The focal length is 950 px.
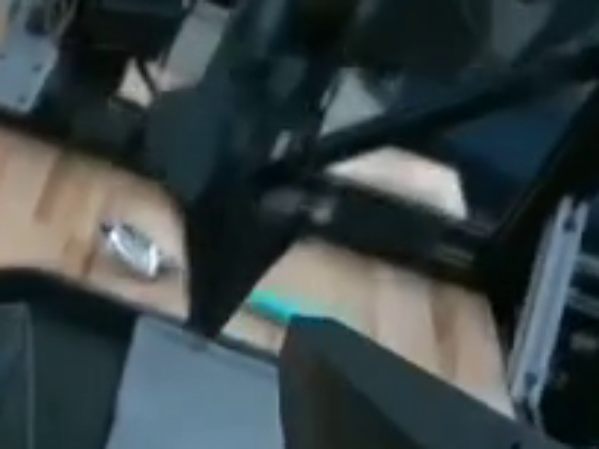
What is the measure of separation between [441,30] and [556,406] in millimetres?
532

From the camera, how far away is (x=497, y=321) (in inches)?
31.10

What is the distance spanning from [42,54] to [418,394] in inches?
28.45

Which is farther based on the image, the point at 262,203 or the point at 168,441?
the point at 168,441

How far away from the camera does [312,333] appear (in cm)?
10.1

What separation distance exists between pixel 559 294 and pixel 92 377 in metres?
0.361

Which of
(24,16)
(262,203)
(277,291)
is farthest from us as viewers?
(24,16)

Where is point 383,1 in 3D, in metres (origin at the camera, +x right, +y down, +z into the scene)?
(0.032, -0.092, 0.405)

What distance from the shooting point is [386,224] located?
0.811m

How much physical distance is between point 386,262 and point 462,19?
0.390m

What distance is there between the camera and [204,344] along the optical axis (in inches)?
24.01

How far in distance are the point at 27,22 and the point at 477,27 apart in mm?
473

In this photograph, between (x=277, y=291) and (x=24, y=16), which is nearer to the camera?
(x=277, y=291)

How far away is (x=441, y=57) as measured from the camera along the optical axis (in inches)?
16.43

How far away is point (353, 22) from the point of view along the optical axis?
0.413m

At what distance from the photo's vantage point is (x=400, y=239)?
80.5 cm

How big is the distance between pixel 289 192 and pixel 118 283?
0.702 ft

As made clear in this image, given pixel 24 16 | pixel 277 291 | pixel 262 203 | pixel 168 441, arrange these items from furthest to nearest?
pixel 24 16
pixel 277 291
pixel 168 441
pixel 262 203

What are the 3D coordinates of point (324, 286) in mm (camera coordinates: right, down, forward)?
(15, 45, 734)

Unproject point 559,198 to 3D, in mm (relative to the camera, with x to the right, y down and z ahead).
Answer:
(183, -21, 760)

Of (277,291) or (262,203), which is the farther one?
(277,291)

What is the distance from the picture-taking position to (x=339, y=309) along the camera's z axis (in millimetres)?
720

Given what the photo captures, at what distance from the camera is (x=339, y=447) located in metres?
0.091
